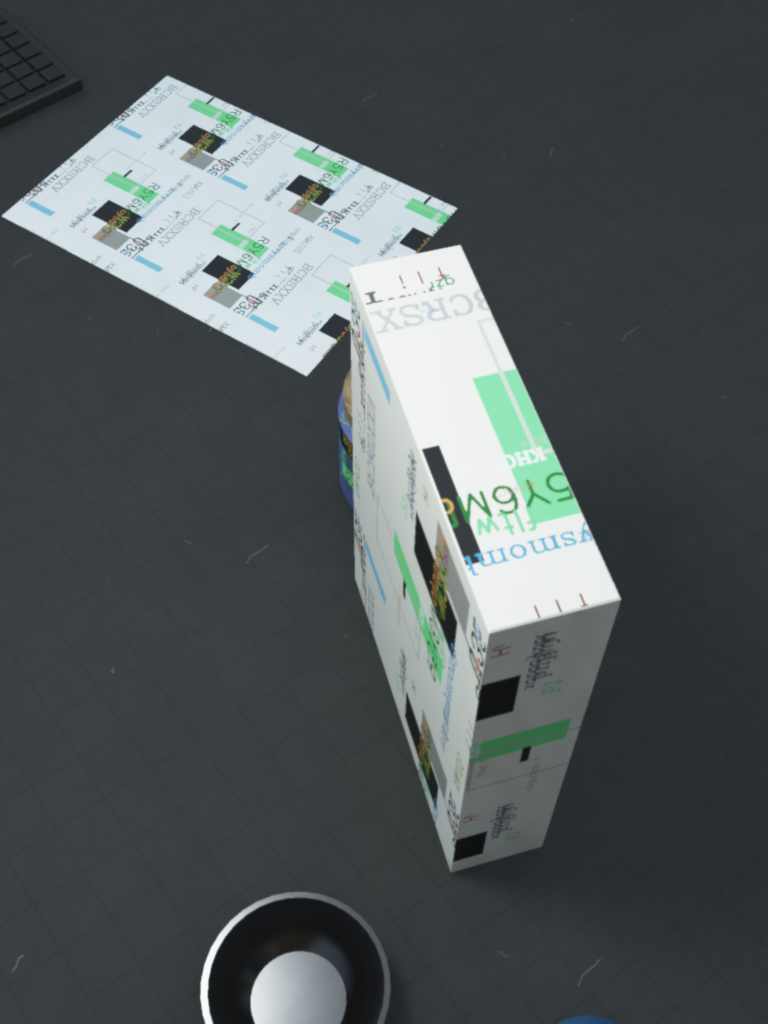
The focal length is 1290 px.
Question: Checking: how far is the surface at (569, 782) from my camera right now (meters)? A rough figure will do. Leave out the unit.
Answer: 0.77

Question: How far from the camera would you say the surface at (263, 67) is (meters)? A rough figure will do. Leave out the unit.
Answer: 1.14

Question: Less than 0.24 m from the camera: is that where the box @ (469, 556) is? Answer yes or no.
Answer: No.

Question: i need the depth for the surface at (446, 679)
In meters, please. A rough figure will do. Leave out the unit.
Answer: 0.61

